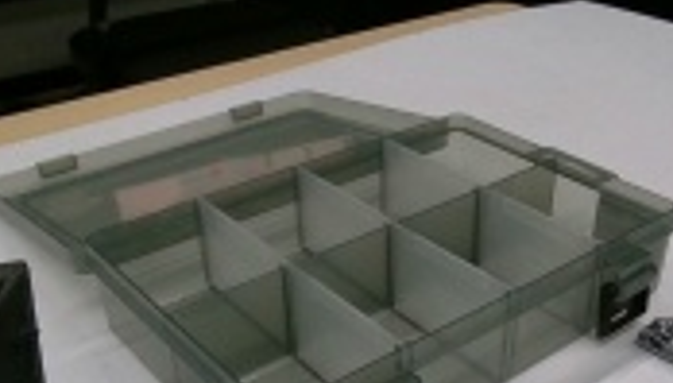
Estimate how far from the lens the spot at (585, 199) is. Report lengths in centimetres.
36.5 centimetres
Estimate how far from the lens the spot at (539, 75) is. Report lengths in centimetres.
59.1 centimetres
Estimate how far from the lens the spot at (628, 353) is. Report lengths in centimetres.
31.1 centimetres
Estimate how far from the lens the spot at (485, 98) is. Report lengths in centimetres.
55.2 centimetres
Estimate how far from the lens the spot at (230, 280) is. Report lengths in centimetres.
34.4 centimetres
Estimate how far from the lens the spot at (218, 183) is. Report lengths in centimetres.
44.0 centimetres
